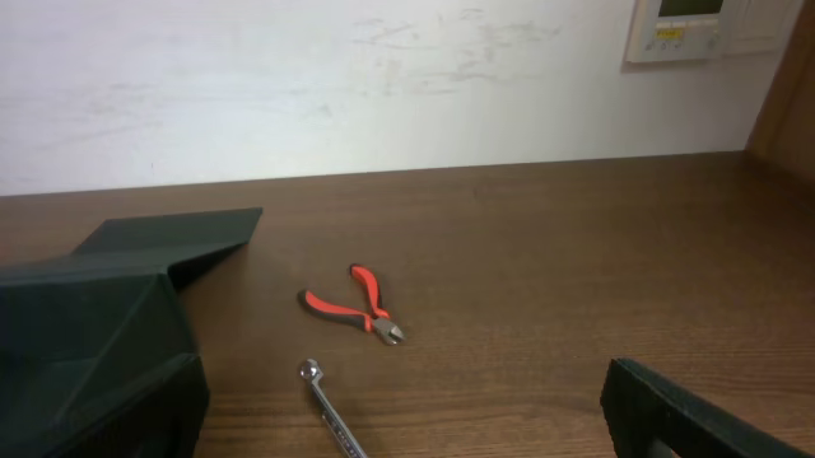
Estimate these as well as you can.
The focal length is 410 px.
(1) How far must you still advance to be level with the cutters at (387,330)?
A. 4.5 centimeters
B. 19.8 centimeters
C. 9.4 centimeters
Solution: B.
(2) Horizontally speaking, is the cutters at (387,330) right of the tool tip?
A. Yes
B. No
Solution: B.
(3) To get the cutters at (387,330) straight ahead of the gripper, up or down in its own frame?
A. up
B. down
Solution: B.
